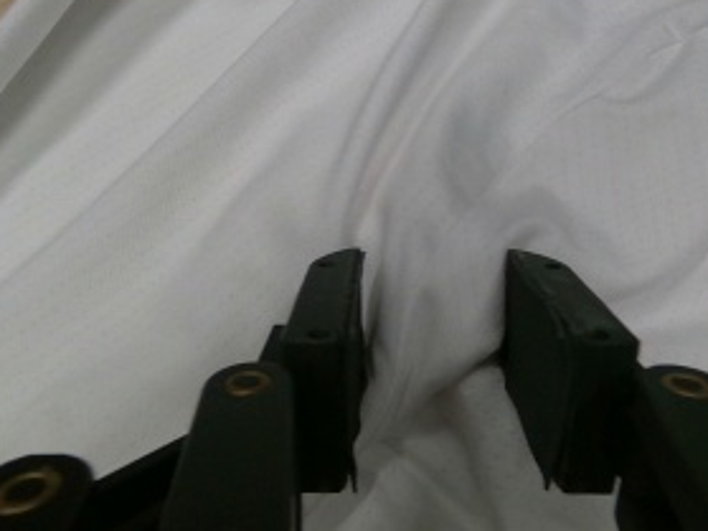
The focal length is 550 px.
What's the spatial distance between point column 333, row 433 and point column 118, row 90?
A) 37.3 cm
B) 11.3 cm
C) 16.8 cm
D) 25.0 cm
B) 11.3 cm

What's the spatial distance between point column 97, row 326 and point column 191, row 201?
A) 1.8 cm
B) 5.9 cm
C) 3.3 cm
C) 3.3 cm

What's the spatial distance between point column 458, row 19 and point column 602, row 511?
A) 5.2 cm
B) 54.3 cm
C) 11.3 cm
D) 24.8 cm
C) 11.3 cm

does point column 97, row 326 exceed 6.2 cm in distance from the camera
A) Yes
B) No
A) Yes

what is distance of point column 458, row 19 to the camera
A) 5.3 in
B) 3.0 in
A) 5.3 in

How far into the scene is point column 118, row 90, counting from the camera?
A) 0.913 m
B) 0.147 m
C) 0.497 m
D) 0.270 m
B) 0.147 m

